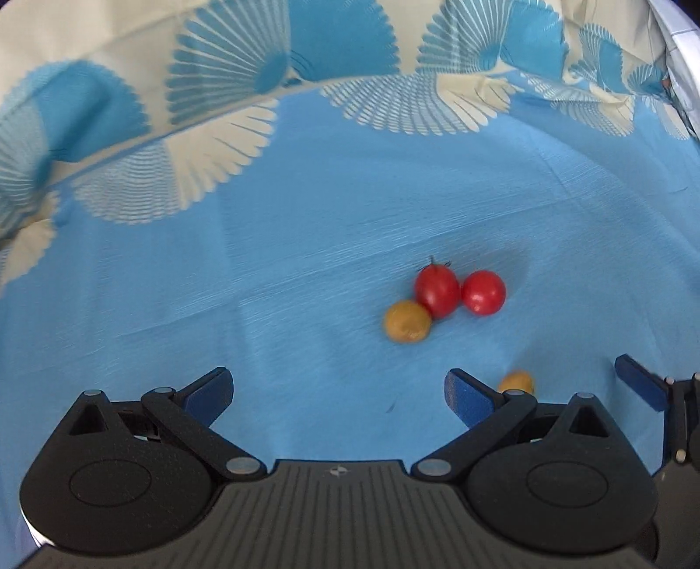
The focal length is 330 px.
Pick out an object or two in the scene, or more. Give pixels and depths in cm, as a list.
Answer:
- yellow-brown fruit [408,322]: 19.1 cm

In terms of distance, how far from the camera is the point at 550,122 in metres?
0.297

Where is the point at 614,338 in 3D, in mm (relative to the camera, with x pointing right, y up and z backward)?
(213, -35, -186)

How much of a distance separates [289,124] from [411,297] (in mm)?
211

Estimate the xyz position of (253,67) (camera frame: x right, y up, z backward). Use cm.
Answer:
(-9.5, 24.4, -28.1)

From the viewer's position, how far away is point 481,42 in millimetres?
312

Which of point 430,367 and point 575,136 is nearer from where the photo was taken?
point 430,367

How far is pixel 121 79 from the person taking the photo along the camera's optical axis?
22.5 cm

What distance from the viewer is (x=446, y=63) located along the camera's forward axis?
32.9 centimetres

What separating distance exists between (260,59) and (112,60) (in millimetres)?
165

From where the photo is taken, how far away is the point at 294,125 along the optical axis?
29.0 centimetres

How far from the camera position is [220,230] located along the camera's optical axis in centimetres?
24.9

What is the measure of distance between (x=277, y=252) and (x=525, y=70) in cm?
44.3

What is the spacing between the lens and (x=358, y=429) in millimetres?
180

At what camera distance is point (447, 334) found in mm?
203

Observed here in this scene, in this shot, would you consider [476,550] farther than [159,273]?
No

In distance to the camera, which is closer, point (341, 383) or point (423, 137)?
point (341, 383)

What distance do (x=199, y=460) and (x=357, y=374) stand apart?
14.1 cm
